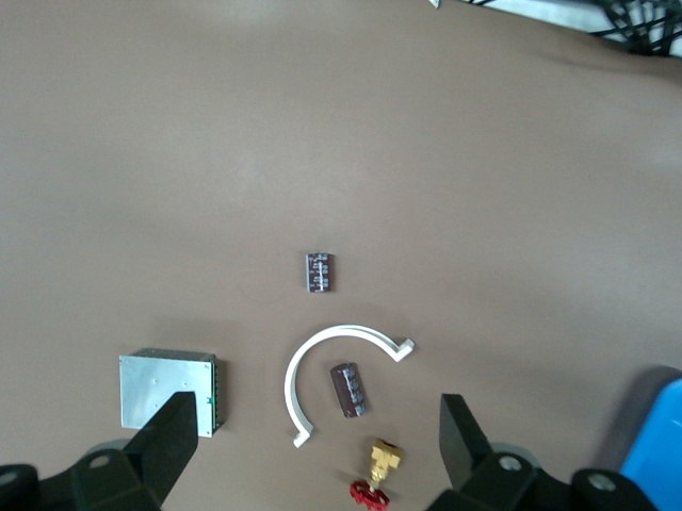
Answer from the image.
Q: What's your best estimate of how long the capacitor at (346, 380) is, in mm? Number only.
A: 66
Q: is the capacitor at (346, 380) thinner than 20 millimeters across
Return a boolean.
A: False
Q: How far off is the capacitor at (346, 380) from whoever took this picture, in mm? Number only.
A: 509
